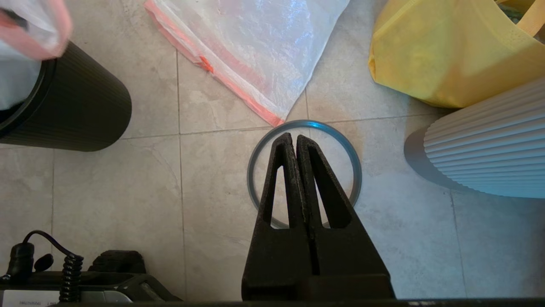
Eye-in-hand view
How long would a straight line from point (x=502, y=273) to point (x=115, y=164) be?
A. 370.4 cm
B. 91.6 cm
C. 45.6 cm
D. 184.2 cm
B

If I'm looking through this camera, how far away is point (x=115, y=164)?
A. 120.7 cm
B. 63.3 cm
B

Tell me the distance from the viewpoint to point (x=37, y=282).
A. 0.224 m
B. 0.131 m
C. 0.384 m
C

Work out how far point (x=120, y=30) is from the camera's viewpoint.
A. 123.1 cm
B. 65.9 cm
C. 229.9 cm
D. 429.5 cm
B

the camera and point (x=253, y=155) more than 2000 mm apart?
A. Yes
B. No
B

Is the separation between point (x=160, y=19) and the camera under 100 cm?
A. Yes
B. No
A

